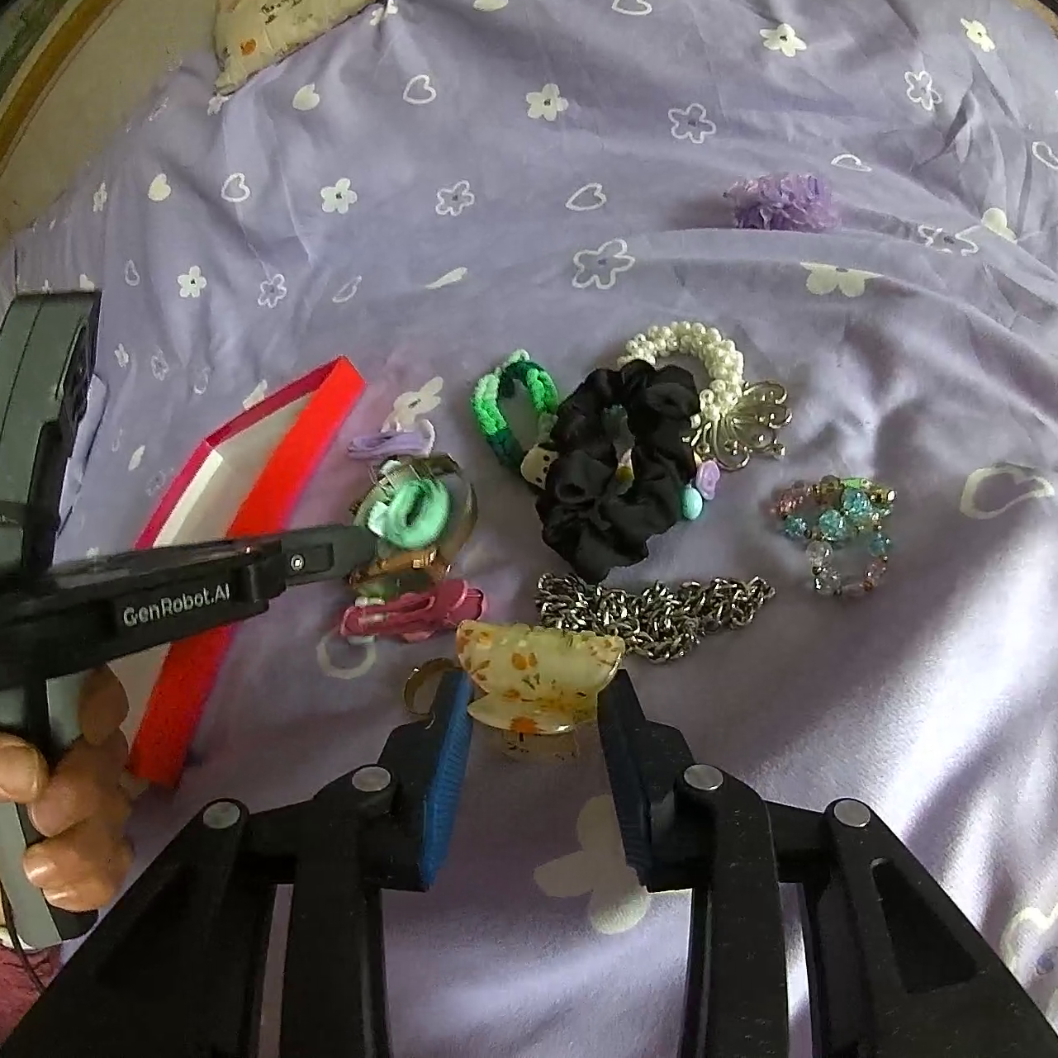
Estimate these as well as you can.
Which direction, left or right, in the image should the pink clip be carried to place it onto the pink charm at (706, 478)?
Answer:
Right.
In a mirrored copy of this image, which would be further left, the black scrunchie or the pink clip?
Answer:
The black scrunchie.
